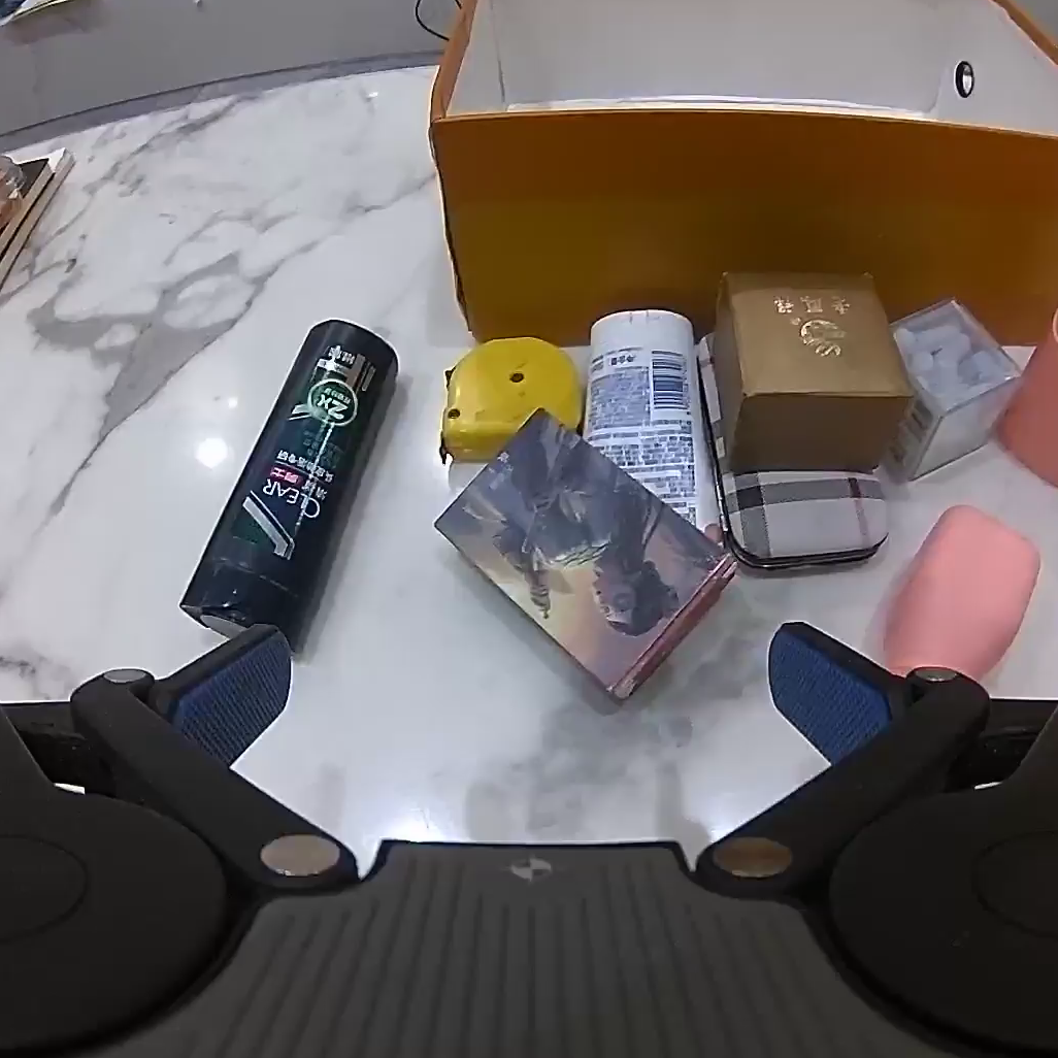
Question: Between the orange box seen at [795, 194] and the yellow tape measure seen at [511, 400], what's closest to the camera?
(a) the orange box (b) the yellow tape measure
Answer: a

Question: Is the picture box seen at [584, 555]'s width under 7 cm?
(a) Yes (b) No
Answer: a

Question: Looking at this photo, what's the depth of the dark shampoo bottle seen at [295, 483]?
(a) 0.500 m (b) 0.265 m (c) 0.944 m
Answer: b

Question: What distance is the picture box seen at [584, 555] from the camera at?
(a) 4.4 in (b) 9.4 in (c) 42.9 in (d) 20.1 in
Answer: b

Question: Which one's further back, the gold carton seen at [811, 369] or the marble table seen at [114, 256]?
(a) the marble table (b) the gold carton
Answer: a

